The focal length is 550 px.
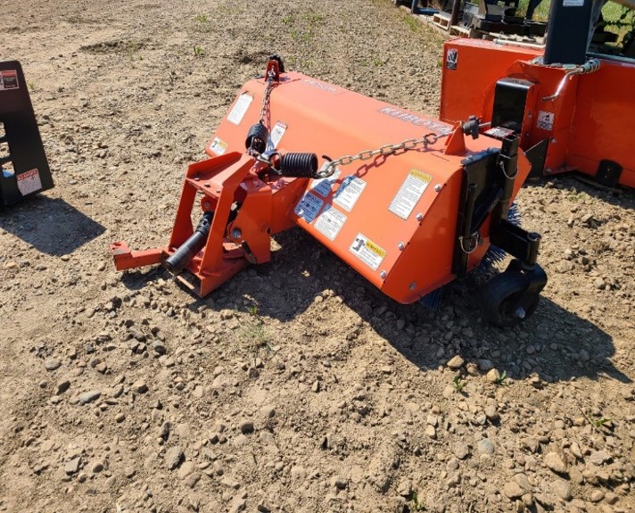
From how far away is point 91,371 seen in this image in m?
2.80

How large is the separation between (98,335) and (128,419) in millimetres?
626

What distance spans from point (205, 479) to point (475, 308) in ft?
5.72

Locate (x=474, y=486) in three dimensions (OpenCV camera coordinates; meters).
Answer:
(0.65, 0.95, 2.27)

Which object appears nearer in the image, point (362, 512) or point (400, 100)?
point (362, 512)

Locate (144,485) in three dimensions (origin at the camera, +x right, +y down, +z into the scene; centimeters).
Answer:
(-71, 95, 228)

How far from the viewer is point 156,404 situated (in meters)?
2.62

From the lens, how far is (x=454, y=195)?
107 inches

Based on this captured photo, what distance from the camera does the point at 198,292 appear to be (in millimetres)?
3205

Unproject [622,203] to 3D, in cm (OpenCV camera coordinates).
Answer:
(238, -41, 431)

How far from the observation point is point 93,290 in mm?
3369

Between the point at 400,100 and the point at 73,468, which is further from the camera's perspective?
the point at 400,100

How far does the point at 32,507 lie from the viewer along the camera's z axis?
2205 mm

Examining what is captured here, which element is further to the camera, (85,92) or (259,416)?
(85,92)

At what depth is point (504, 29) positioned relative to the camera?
733 centimetres

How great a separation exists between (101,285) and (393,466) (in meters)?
2.09

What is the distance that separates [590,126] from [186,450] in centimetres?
384

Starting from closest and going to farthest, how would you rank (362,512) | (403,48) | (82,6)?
(362,512)
(403,48)
(82,6)

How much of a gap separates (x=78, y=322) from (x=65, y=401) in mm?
589

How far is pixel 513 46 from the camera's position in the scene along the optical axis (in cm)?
466

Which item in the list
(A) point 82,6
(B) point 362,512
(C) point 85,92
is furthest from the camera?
(A) point 82,6

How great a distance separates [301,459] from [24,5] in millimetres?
13865

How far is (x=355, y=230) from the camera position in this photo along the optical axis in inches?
116
